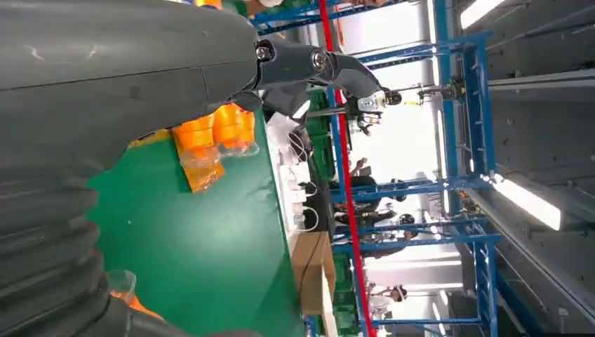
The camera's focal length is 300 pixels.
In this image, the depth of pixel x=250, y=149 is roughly 25.7 in.
